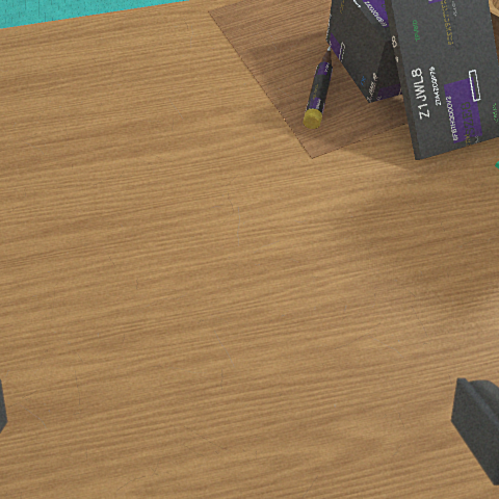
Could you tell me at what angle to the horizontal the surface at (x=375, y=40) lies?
89°
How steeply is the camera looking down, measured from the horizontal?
59°
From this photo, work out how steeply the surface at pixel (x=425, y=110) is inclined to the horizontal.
41°
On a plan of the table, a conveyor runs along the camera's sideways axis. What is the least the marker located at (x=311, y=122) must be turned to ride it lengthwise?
77°
